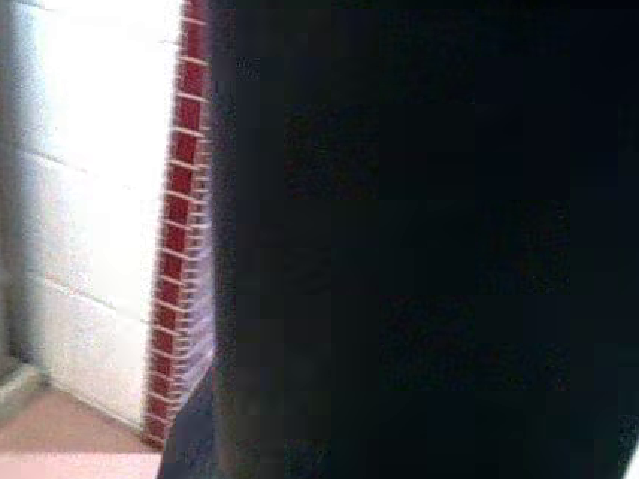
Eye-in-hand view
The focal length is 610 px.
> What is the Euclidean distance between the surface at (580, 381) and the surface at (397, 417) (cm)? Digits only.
2
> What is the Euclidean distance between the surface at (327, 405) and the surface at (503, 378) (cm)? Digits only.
2
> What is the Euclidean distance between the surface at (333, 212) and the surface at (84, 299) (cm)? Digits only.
106
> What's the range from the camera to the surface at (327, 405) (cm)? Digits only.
7
